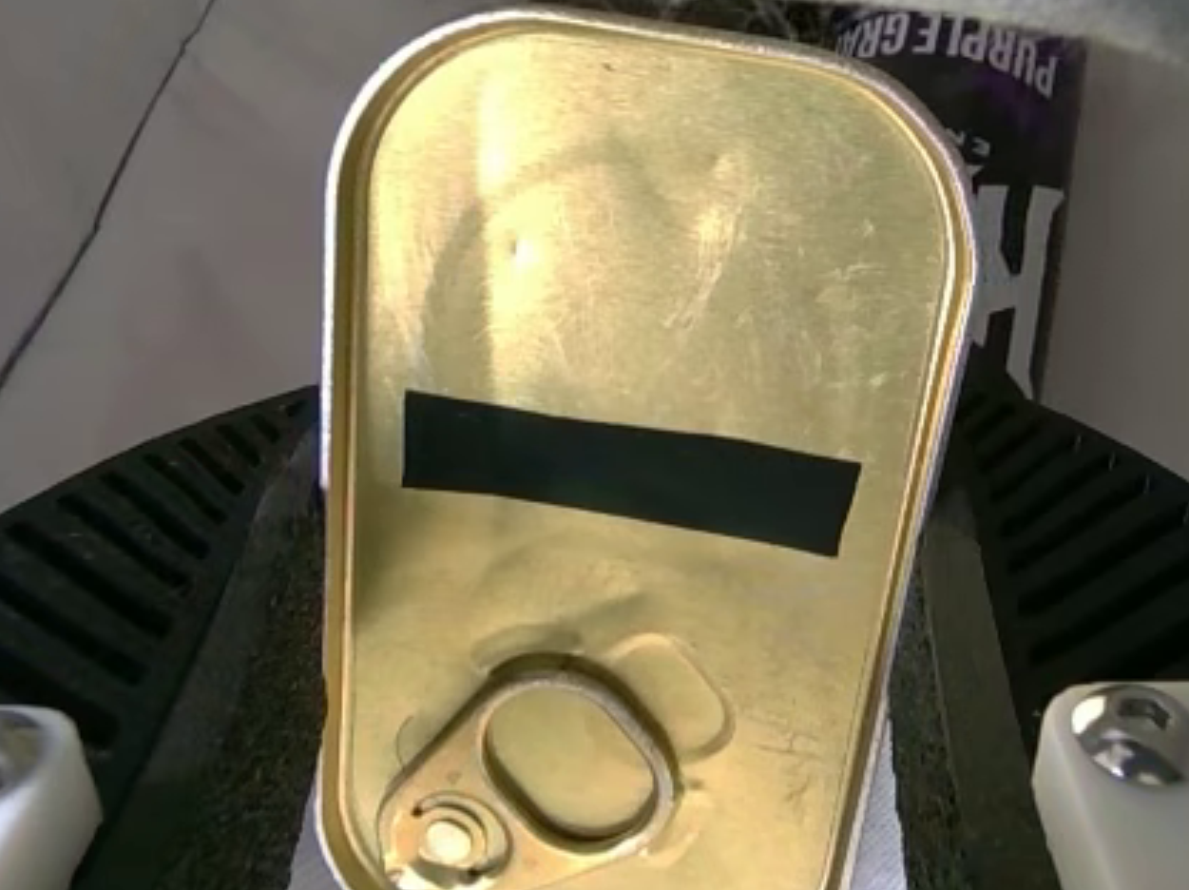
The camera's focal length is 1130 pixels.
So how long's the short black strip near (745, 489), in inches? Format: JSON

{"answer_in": 1.5}

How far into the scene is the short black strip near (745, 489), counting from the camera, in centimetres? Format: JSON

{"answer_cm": 9.7}

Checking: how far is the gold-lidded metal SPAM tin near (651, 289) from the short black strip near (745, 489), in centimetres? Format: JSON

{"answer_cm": 1.9}

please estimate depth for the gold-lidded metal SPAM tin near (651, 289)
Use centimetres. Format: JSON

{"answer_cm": 9.4}

